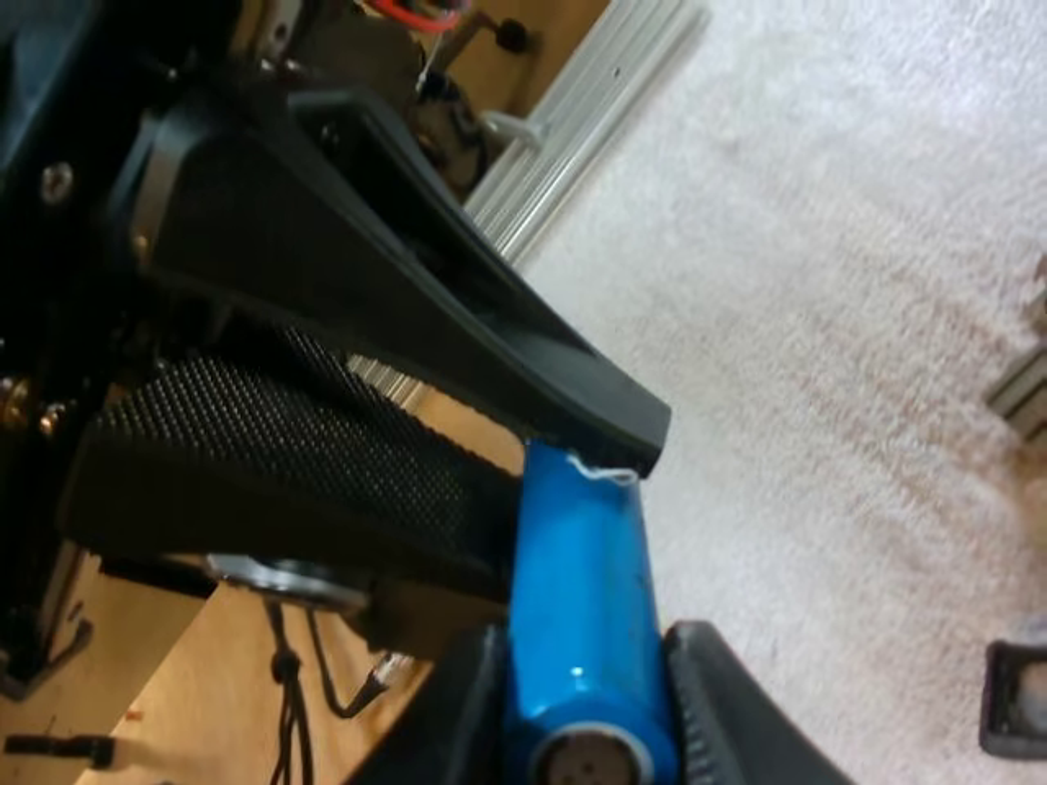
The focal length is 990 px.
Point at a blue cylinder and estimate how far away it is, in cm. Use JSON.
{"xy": [586, 712], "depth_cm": 9.3}
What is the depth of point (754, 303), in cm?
49.8
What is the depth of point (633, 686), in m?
0.096
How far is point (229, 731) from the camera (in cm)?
70.3
